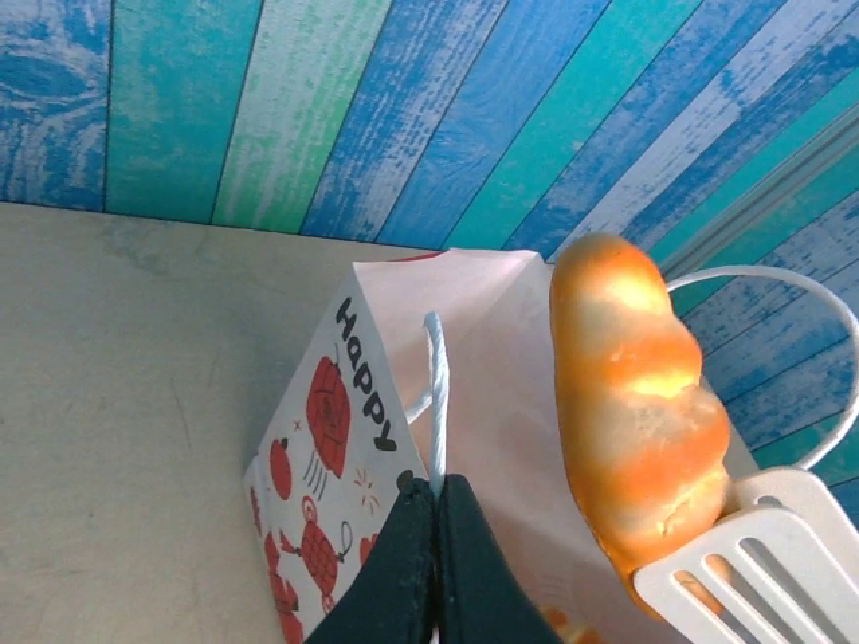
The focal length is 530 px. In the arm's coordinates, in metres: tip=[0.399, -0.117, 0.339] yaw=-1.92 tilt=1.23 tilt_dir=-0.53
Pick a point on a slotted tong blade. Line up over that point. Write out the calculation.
Slotted tong blade: pixel (752, 565)
Where the gripper would land: below the image
Offset right in the image ≈ 0.113 m
Offset up in the image ≈ 0.008 m
Image right, in the arm's axes = (cos(yaw), sin(yaw)) = (cos(-1.92), sin(-1.92)) = (-0.342, -0.940)
Image up, in the arm's axes = (-sin(yaw), cos(yaw)) = (0.940, -0.342)
Move = offset right × image right + offset up × image up = 0.113 × (-0.342, -0.940) + 0.008 × (0.940, -0.342) = (-0.031, -0.109) m
Target = tip + move = (0.399, -0.117) + (-0.031, -0.109) = (0.368, -0.226) m
Distance to move = √((-0.031)² + (-0.109)²) = 0.113 m
Lined up before moving (within 0.02 m)? 0.113 ≥ 0.02, so no
